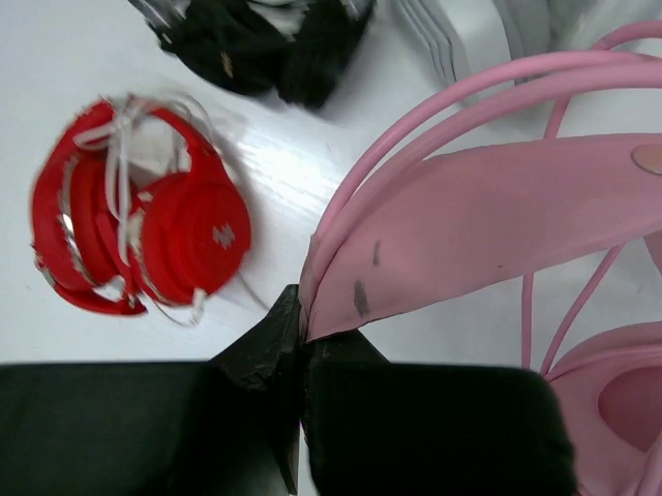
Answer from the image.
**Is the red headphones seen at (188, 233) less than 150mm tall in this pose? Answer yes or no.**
Yes.

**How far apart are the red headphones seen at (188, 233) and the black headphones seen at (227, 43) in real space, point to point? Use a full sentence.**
The vector from the red headphones seen at (188, 233) to the black headphones seen at (227, 43) has a length of 109mm.

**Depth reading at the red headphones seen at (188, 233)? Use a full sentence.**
The depth of the red headphones seen at (188, 233) is 244mm.

